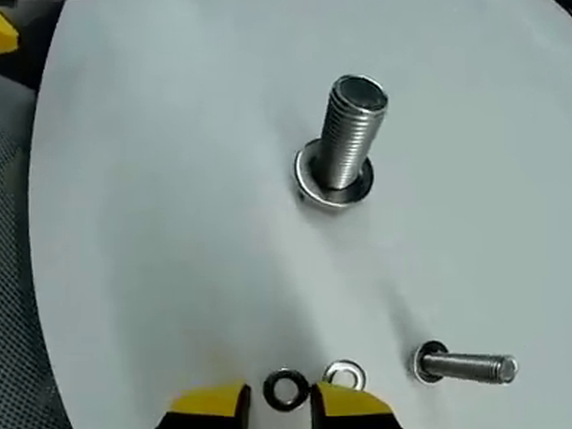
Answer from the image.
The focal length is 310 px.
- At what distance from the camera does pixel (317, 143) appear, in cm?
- around 14.4 centimetres
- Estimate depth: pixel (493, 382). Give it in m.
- around 0.067 metres
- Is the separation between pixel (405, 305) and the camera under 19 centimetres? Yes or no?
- yes
